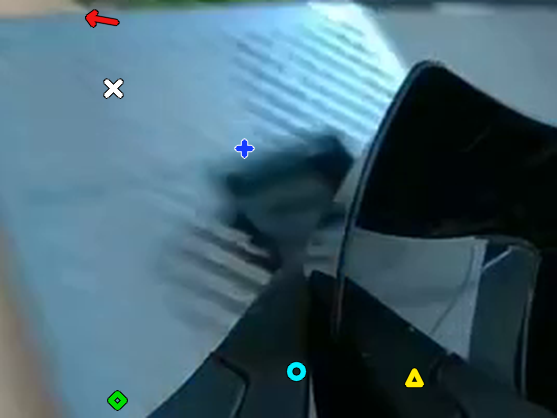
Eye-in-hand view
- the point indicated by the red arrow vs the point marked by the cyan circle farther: The point indicated by the red arrow
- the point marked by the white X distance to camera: 27.6 cm
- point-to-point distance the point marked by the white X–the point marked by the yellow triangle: 23.1 cm
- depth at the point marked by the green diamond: 21.0 cm
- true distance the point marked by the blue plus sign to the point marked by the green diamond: 12.0 cm
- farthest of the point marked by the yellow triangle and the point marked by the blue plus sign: The point marked by the blue plus sign
